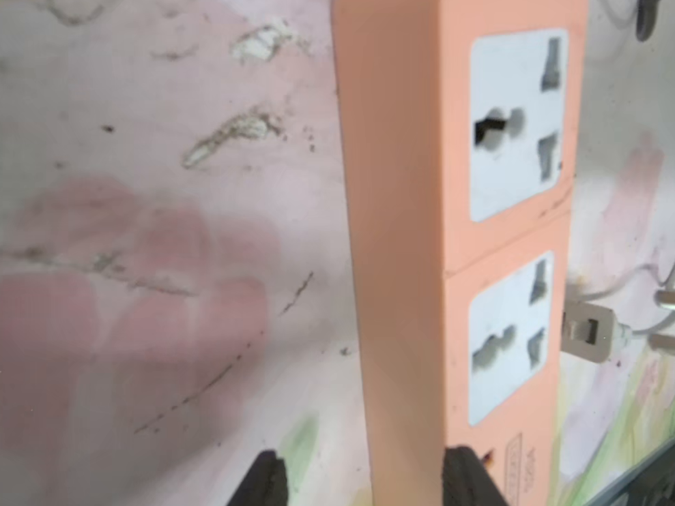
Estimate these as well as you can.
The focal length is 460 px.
The segment joining the surface at (121,99) and the power strip at (400,185) has a length of 52 millimeters.
Relative to the camera, the power strip at (400,185) sits at a depth of 92 millimeters.
The distance from the camera to the surface at (622,381) is 262 millimeters.
